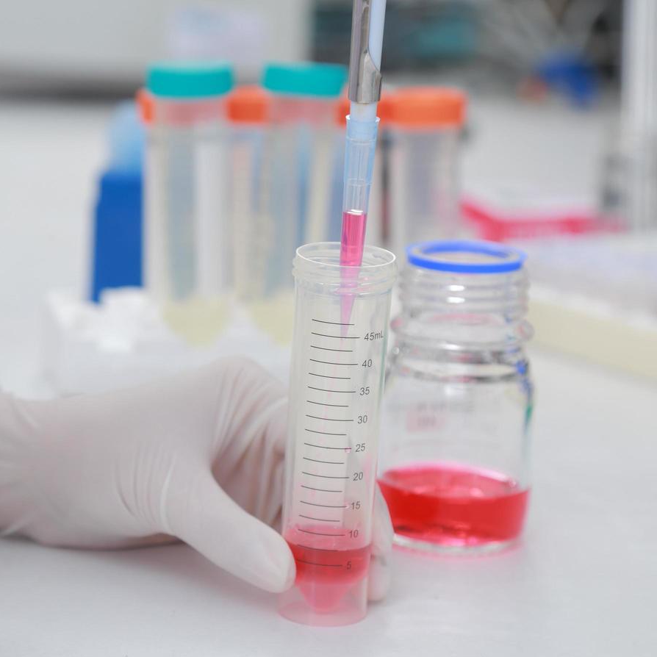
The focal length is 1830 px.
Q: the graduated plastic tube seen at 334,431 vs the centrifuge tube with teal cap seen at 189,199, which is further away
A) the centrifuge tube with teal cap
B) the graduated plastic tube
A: A) the centrifuge tube with teal cap
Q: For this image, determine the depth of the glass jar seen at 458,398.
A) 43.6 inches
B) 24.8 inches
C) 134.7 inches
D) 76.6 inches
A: B) 24.8 inches
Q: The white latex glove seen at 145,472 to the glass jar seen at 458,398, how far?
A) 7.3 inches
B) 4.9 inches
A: B) 4.9 inches
